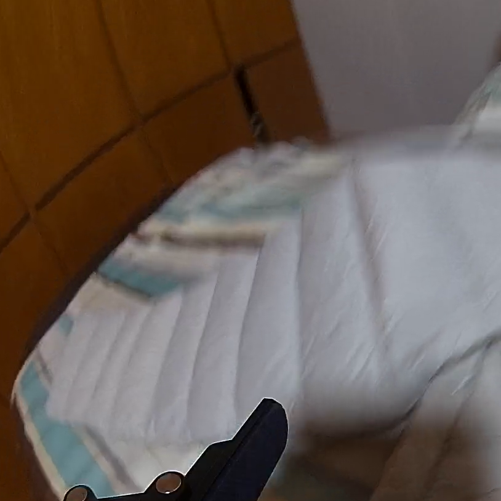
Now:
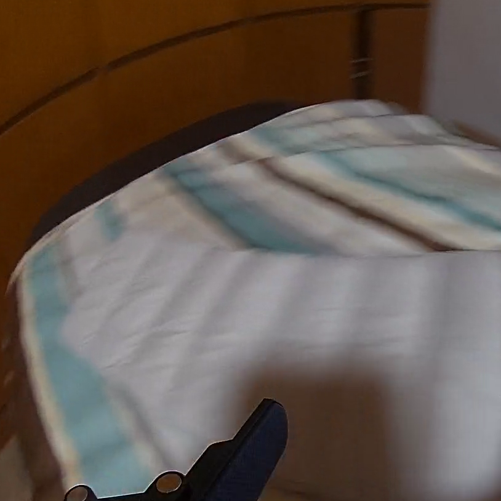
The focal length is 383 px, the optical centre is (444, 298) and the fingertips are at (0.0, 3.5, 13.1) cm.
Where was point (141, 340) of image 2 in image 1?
[94, 390]
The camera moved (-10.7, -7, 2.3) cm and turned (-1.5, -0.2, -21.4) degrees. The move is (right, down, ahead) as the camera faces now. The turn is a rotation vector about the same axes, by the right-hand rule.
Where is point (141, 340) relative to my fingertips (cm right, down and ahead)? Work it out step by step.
Match in image 1: (94, 390)
Lens distortion: too large to triangulate
Estimated depth ≈ 20.1 cm
Right of the camera ≈ -20.9 cm
Down from the camera ≈ 2.9 cm
Offset = (right, down, depth) − fingertips = (-20.9, 2.9, 20.1) − (0.0, 3.5, 13.1) = (-20.9, -0.6, 7.0) cm
Is that point where the fingertips would close? no
